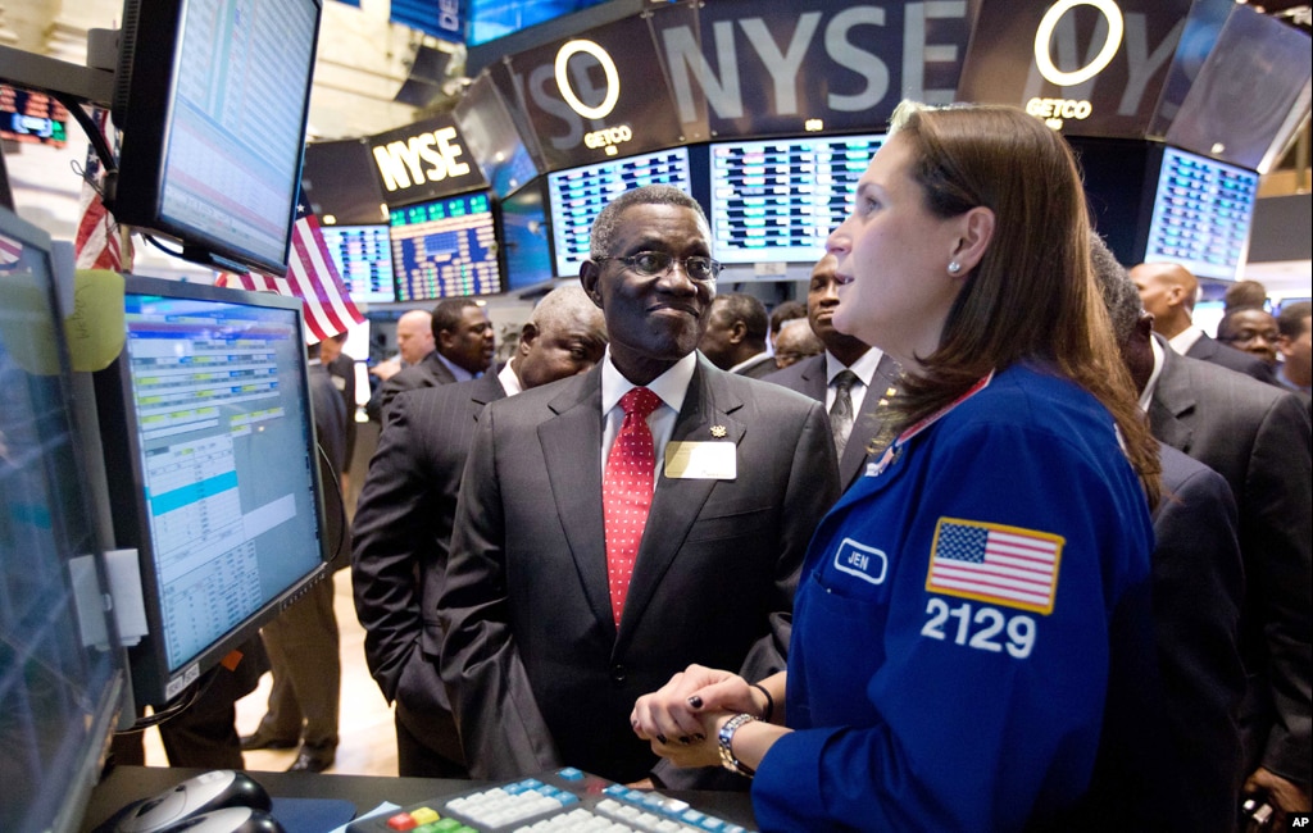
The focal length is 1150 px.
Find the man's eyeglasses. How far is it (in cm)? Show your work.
Location: (666, 263)
Edges: (594, 259), (719, 269)
Span in the image = sqrt((719 - 594)^2 + (269 - 259)^2) = 125 px
Actual span: about 17.3 cm
Depth = focal length * actual span / span in the image = 1150 * 17.3 / 125 = 159.2 cm
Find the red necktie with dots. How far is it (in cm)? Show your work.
Location: (627, 492)
Edges: (617, 623), (639, 387)
Span in the image = sqrt((639 - 617)^2 + (623 - 387)^2) = 237 px
Actual span: about 31.1 cm
Depth = focal length * actual span / span in the image = 1150 * 31.1 / 237 = 150.9 cm
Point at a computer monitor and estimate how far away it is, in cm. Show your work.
Location: (210, 468)
Edges: (199, 677), (210, 287)
Span in the image = sqrt((210 - 199)^2 + (677 - 287)^2) = 390 px
Actual span: about 36.5 cm
Depth = focal length * actual span / span in the image = 1150 * 36.5 / 390 = 107.6 cm
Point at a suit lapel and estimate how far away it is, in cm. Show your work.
Location: (680, 491)
Edges: (617, 649), (722, 373)
Span in the image = sqrt((722 - 617)^2 + (649 - 373)^2) = 295 px
Actual span: about 37.4 cm
Depth = focal length * actual span / span in the image = 1150 * 37.4 / 295 = 145.8 cm
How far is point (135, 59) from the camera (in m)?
1.01
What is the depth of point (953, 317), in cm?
103.5
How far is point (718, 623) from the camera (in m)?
1.45
